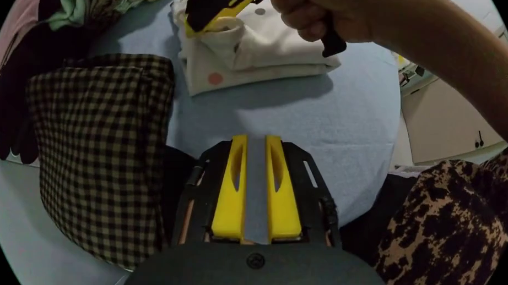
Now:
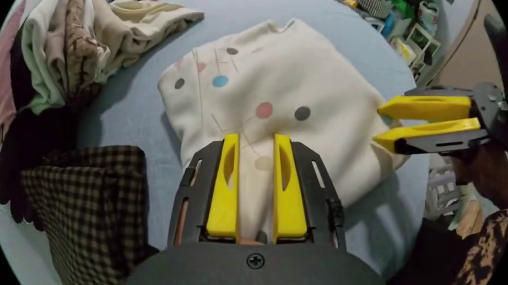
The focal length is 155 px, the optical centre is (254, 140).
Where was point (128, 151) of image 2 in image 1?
[162, 61]
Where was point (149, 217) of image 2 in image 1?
[170, 121]
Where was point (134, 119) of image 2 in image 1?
[160, 43]
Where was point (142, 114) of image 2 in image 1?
[169, 39]
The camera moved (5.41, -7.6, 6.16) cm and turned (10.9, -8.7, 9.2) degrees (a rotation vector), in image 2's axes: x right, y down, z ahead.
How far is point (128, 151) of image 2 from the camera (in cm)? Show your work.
In image 1: (162, 61)
Lens distortion: too large to triangulate
Estimated depth ≈ 17.6 cm
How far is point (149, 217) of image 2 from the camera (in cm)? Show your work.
In image 1: (170, 121)
Lens distortion: too large to triangulate
Estimated depth ≈ 17.4 cm
